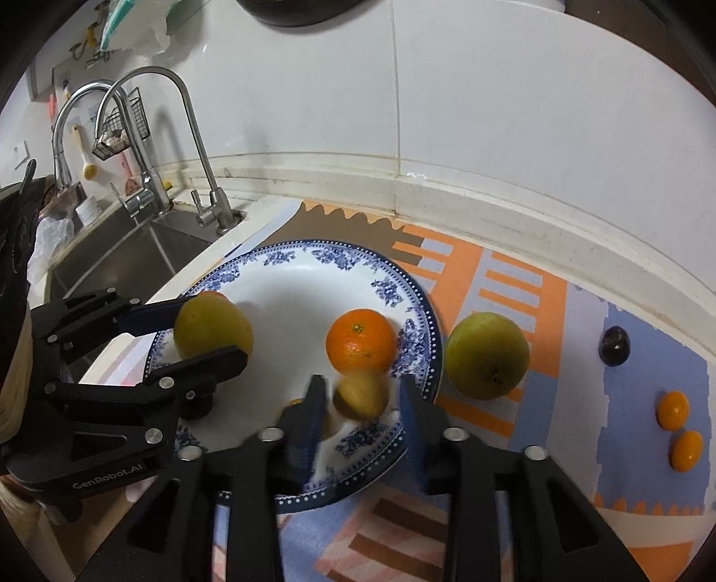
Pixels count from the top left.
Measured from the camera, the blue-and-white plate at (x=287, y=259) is 237 mm away.
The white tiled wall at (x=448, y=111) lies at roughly 195 mm from the camera.
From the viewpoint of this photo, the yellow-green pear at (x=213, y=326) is 129 mm away.
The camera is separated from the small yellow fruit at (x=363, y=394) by 104 mm.
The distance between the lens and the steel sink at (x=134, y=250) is 362 mm.
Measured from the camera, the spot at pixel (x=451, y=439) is 74 mm away.
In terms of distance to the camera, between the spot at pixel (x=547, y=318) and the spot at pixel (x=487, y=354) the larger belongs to the spot at pixel (x=547, y=318).
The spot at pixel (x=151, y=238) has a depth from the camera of 379 mm.
